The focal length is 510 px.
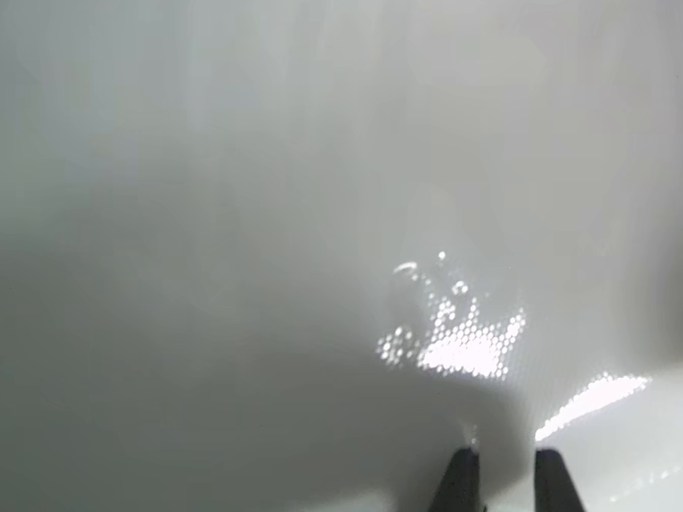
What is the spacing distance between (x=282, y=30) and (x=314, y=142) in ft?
0.056

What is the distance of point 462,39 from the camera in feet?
0.285

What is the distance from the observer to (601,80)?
91 millimetres

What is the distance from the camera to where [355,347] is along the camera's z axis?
0.304 feet

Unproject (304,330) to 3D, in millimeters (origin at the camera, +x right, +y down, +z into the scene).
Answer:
(-5, 11, 91)

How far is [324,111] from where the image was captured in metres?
0.087

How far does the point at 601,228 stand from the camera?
0.098 meters

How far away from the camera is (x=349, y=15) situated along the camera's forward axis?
0.085 m

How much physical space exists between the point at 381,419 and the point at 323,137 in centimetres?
4.7

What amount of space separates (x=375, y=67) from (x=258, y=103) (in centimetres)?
1.9

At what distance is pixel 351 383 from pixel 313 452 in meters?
0.012

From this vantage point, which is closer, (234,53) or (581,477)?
(234,53)

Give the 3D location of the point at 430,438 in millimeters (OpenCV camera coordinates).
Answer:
(17, 31, 98)

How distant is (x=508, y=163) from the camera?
0.092 m

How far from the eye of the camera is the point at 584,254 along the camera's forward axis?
3.87 inches

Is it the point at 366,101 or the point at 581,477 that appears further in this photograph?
the point at 581,477

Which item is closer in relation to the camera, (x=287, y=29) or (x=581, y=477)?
(x=287, y=29)

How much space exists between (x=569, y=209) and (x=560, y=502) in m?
0.049

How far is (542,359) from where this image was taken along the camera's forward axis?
0.324ft

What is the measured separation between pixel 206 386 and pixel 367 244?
0.105ft

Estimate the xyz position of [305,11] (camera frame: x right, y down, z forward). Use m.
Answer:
(-0.006, -0.037, 0.084)
